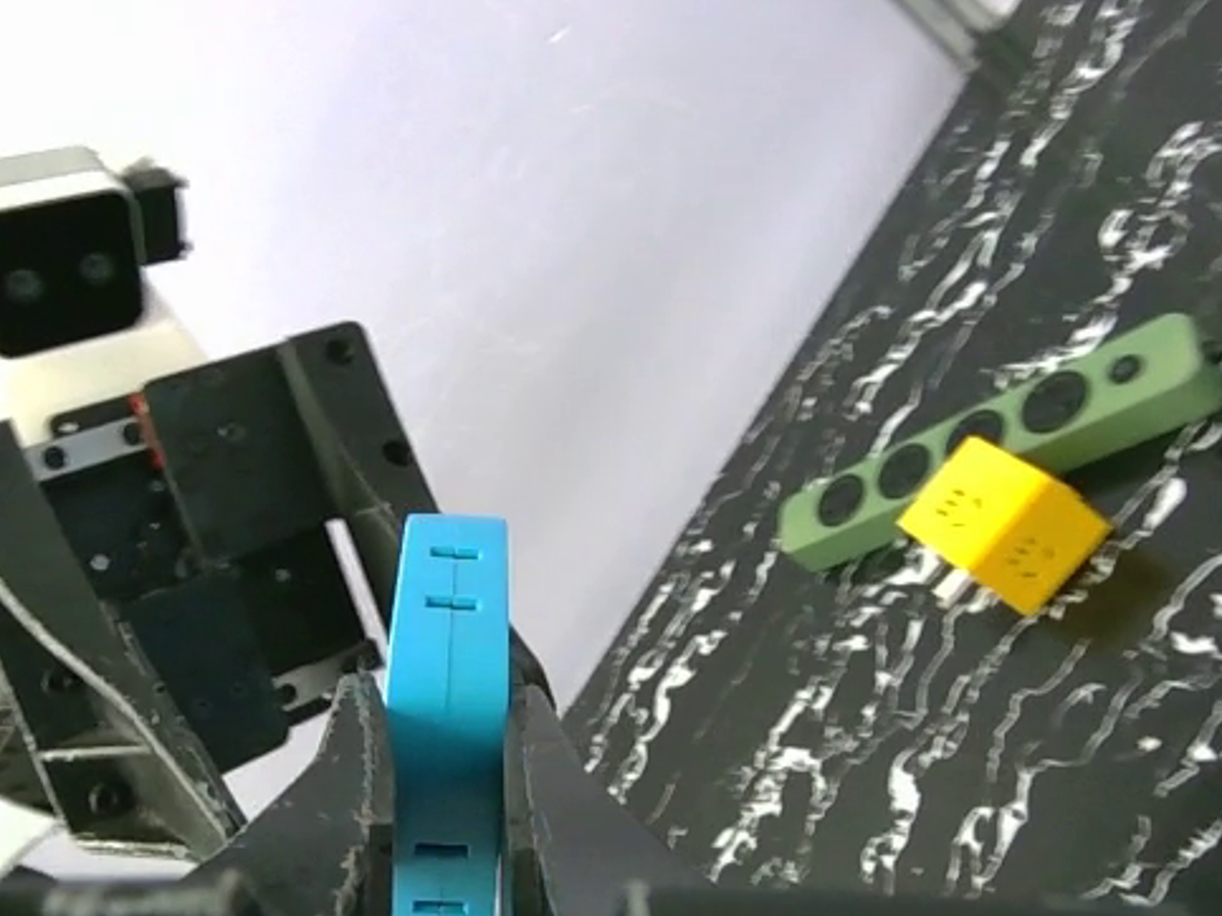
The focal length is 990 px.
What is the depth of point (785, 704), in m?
0.62
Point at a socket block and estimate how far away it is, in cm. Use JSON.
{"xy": [1152, 380], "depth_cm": 47.1}
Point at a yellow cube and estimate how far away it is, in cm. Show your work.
Pixel: (995, 514)
Edge pixels: (937, 474), (1073, 570)
Size in the image = √((1073 − 937)² + (570 − 474)²) = 166 px
Real size ≈ 8.0 cm
Distance = focal length × real size / size in the image = 990 × 8.0 / 166 = 47.7 cm
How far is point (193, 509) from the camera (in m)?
0.25
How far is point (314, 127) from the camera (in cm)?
68.8
